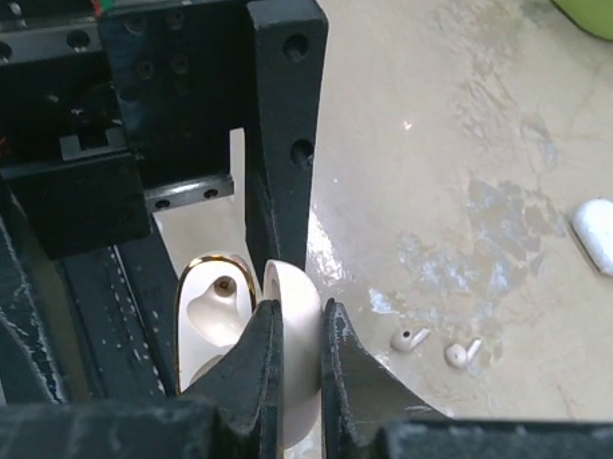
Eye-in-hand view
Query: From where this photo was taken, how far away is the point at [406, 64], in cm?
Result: Around 50.8 centimetres.
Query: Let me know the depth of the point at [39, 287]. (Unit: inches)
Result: Around 5.9 inches.
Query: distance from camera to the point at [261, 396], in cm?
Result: Around 7.9 centimetres.
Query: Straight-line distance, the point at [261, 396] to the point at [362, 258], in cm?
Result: Around 36.1 centimetres.
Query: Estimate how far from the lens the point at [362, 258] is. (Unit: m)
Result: Around 0.436 metres.
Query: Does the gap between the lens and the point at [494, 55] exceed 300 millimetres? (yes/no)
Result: Yes.
